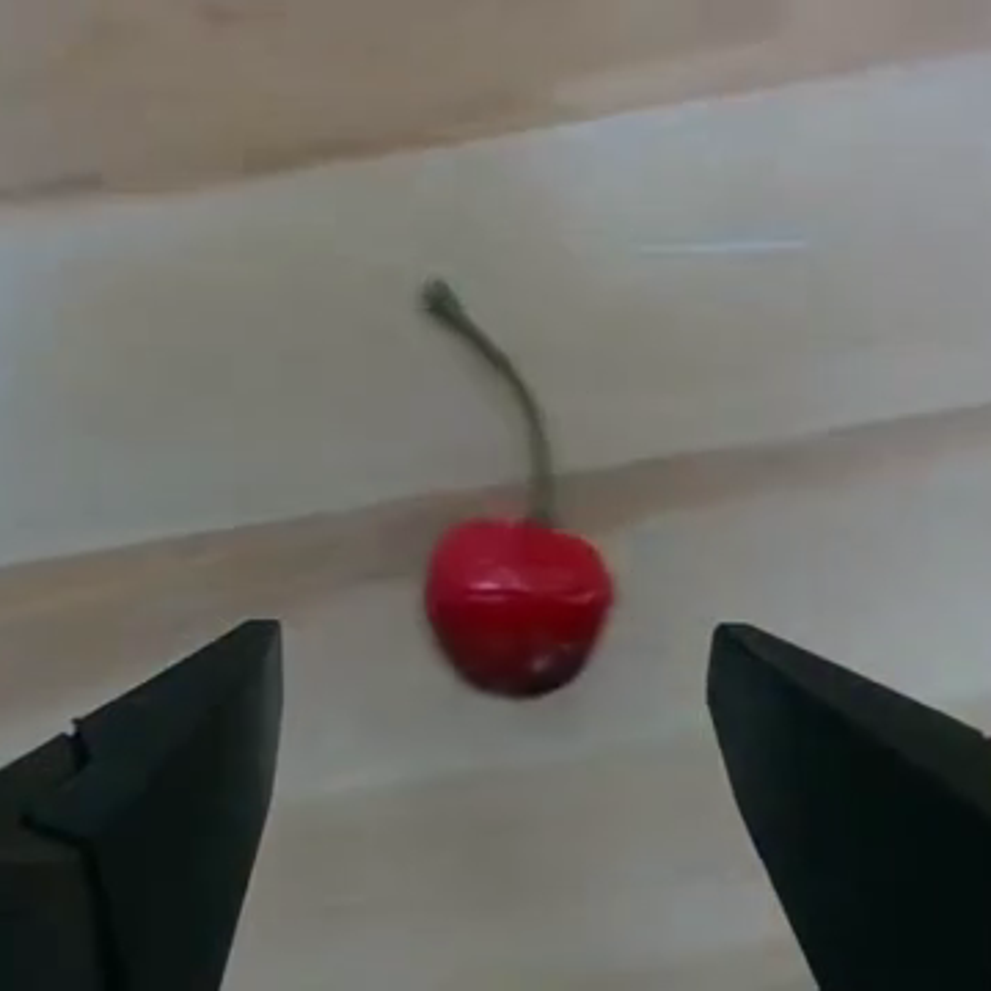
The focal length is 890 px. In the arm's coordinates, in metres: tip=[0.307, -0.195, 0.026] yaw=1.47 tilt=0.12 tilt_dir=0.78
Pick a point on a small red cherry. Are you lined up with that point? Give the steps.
Small red cherry: pixel (518, 604)
Spot straight below the gripper: (485, 611)
Error right in the image ≈ 0.005 m
Error up in the image ≈ 0.001 m
Image right, in the arm's axes = (cos(yaw), sin(yaw)) = (cos(1.47), sin(1.47)) = (0.101, 0.995)
Image up, in the arm's axes = (-sin(yaw), cos(yaw)) = (-0.995, 0.101)
Move = error right · image right + error up · image up = 0.005 · (0.101, 0.995) + 0.001 · (-0.995, 0.101) = (0.000, 0.005) m
Goal = tip + move = (0.307, -0.195) + (0.000, 0.005) = (0.307, -0.190) m
Distance to move = √(0.000² + 0.005²) = 0.005 m
Lined up (within 0.02 m)? 0.005 < 0.02, so yes
